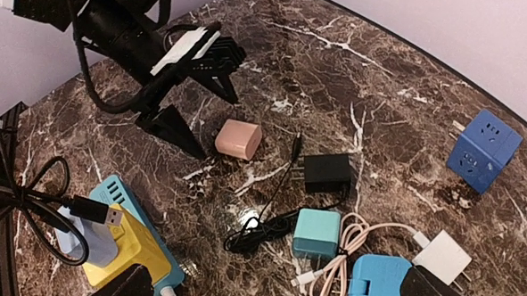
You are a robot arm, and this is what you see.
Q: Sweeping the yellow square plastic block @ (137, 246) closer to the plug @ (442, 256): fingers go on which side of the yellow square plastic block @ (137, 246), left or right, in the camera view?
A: left
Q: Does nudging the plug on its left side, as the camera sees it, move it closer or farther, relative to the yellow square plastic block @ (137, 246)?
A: farther
